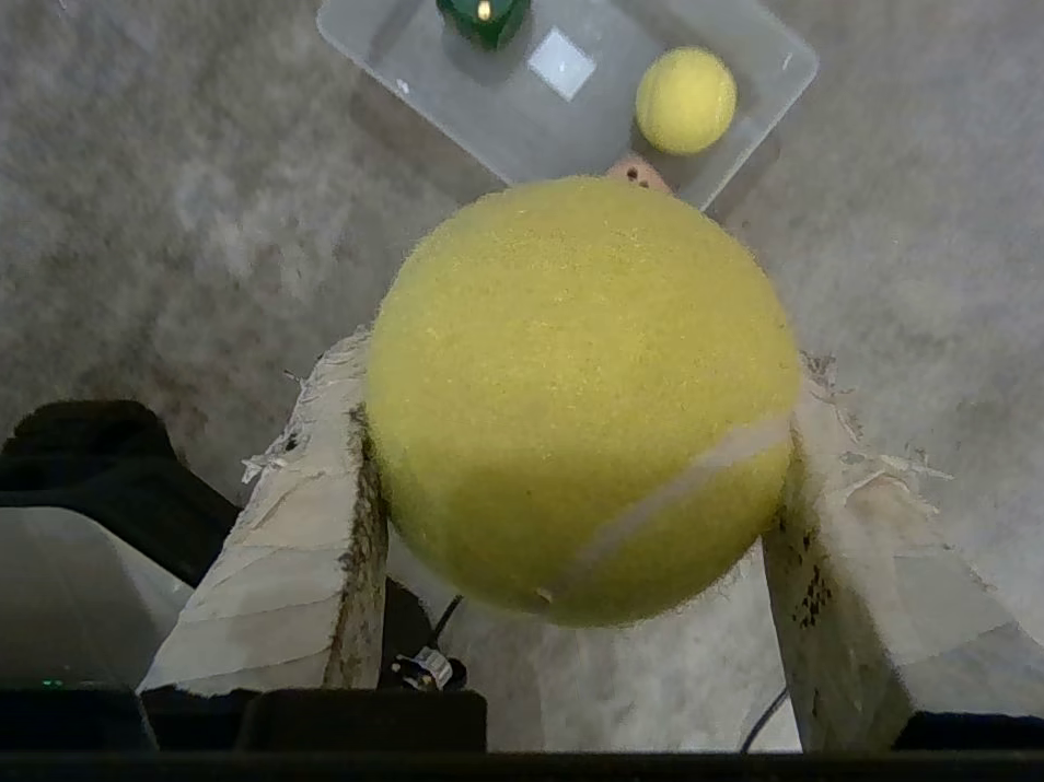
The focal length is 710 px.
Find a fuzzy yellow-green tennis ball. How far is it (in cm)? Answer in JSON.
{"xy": [687, 94], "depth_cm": 44.9}
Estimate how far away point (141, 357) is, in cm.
56.7
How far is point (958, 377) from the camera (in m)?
0.542
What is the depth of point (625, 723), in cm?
63.5
